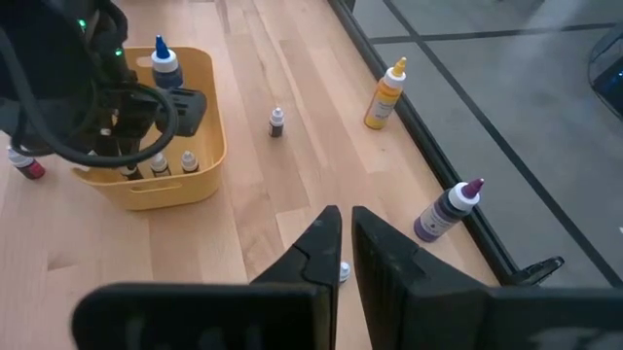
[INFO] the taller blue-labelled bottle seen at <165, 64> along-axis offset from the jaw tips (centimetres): 29.2
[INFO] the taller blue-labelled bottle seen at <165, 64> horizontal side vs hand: left
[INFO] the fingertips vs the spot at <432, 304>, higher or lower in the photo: higher
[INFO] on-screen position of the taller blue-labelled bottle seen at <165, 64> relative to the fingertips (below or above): above
